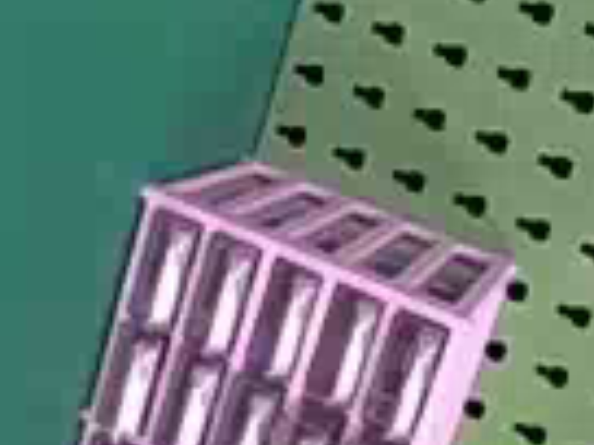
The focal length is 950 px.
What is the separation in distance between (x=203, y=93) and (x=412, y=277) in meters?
0.183

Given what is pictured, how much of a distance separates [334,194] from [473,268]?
128mm

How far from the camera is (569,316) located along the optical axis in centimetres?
70.1

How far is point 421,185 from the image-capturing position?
2.354 ft

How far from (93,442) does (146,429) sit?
4.7 centimetres

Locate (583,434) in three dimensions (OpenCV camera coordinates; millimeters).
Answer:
(213, 157, 691)

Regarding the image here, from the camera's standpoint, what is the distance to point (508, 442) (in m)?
0.716

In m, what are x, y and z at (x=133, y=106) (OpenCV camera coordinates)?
(-0.091, -0.068, 0.564)

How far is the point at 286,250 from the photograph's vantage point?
58.6cm

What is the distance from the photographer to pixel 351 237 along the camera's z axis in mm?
638

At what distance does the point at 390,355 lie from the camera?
1.861 feet

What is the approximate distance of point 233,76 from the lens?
26.01 inches

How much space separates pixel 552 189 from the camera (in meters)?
0.662

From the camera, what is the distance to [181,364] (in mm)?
621

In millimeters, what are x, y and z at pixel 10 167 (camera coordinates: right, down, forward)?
(-136, -28, 488)

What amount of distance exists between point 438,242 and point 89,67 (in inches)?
11.00
